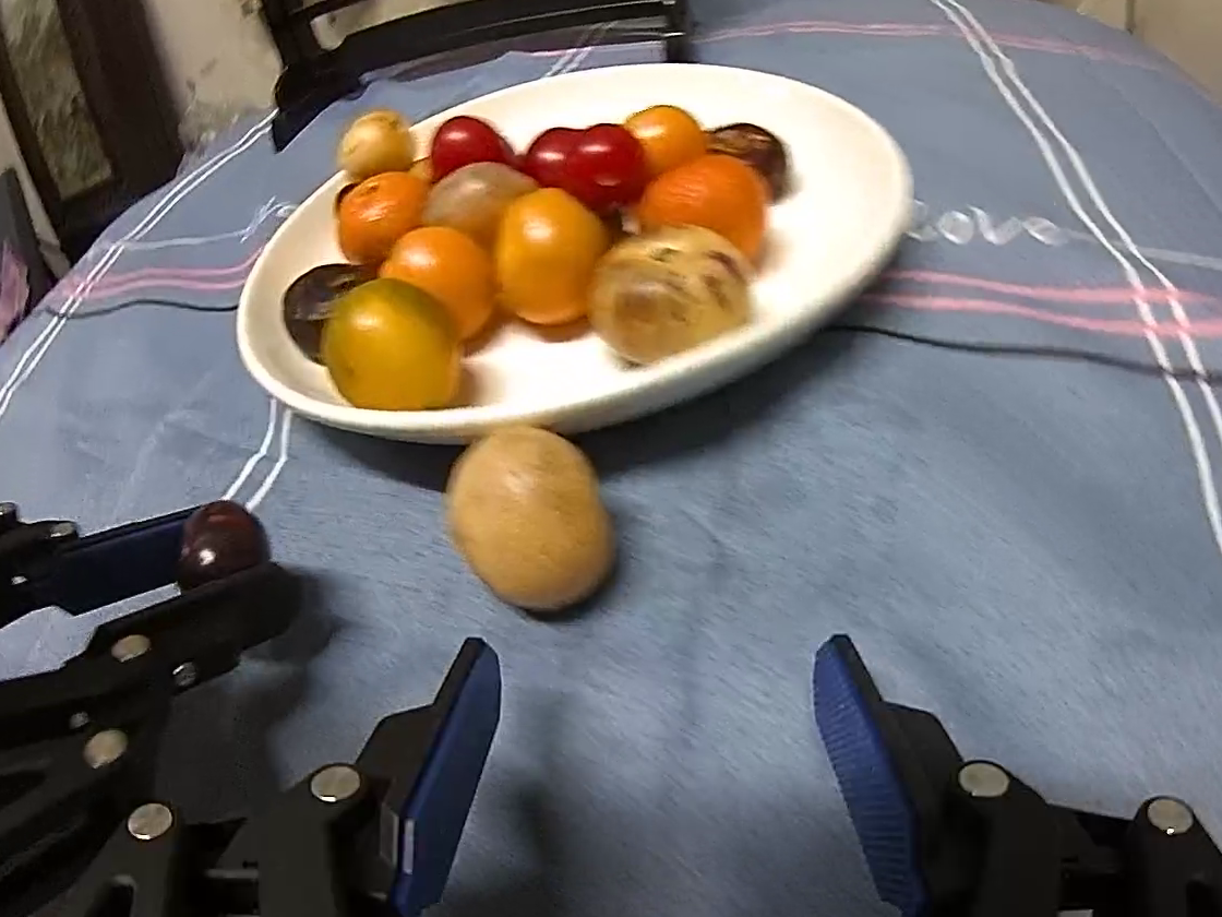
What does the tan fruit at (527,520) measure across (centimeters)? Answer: Roughly 3.4 centimeters
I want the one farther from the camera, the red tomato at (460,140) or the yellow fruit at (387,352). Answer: The red tomato
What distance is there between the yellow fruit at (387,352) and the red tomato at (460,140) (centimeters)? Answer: Roughly 10.6 centimeters
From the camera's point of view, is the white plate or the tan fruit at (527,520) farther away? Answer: The white plate
